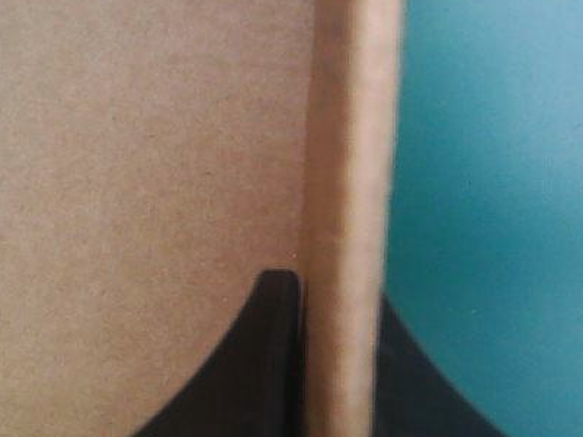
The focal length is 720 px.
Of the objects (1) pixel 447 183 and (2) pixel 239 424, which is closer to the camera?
(2) pixel 239 424

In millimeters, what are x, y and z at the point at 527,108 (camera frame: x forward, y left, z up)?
(151, -50, 23)

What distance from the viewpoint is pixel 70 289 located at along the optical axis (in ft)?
0.58

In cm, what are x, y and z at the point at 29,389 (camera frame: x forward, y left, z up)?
(18.5, 6.4, -4.1)

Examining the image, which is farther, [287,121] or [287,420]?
[287,121]

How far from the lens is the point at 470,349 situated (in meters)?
0.16

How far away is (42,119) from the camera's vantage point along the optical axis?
16.6 cm

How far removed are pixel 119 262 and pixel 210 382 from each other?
9.1cm

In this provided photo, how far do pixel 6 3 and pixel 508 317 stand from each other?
0.434 ft

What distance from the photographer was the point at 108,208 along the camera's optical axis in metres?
0.17

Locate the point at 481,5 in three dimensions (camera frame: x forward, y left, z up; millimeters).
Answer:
(148, -40, 45)

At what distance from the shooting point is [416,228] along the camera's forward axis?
16.1 centimetres

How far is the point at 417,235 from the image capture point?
0.529 feet

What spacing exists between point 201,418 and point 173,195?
91mm

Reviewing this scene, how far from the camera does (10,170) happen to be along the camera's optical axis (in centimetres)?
17.1

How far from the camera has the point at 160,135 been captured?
162mm

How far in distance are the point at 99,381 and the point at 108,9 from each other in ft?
0.29

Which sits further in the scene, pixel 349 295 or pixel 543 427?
pixel 543 427

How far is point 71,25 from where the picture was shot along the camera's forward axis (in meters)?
0.16

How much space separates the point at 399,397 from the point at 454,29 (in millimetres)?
93

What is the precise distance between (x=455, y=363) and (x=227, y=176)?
0.217ft
